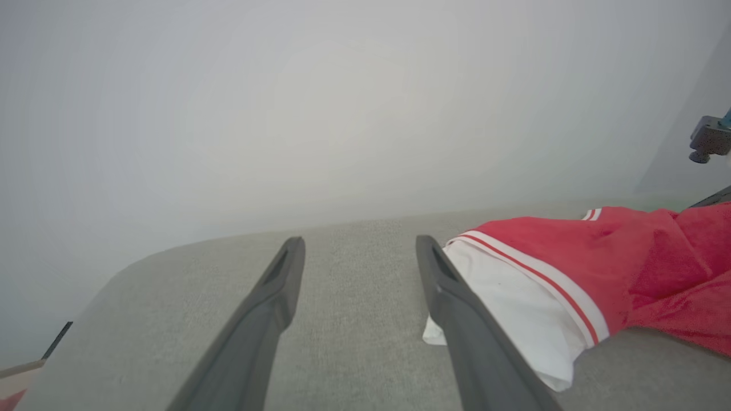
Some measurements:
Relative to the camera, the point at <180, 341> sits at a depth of 225 mm.
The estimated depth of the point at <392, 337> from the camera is 215 mm.
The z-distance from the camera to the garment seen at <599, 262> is 209 mm.
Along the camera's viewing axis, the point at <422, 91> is 444 mm out.
